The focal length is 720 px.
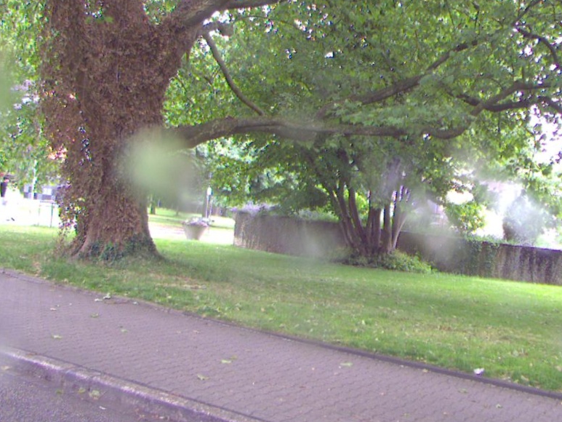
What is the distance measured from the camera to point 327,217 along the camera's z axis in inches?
1152

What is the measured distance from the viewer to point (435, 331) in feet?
31.5

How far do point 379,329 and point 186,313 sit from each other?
2641 mm

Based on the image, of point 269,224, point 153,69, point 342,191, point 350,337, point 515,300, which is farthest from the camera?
point 269,224

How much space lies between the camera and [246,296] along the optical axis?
456 inches

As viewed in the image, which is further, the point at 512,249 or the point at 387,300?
the point at 512,249

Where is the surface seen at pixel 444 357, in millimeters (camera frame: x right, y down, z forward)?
(1857, 1594, 7934)

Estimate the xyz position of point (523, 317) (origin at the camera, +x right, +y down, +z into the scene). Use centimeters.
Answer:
(460, 194, 1316)

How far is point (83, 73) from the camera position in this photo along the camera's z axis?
12.4 metres

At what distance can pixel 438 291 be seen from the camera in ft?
57.0

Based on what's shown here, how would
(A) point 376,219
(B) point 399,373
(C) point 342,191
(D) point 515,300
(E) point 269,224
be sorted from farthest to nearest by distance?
(E) point 269,224 > (A) point 376,219 > (C) point 342,191 > (D) point 515,300 > (B) point 399,373

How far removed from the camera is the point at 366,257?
26.3 m

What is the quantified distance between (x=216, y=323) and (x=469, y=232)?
1968 cm

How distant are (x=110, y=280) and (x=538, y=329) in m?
6.98

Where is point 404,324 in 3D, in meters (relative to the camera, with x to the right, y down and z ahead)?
(1.73, 1.53, 9.84)

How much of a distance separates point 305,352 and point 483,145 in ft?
32.4

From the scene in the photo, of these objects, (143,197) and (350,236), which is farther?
(350,236)

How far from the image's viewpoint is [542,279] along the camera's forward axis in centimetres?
2476

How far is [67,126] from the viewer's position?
12.7 m

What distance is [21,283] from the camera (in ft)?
38.1

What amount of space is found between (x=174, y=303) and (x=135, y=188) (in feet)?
13.5

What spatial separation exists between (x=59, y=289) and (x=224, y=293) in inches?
98.1

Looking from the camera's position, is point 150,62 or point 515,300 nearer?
point 150,62
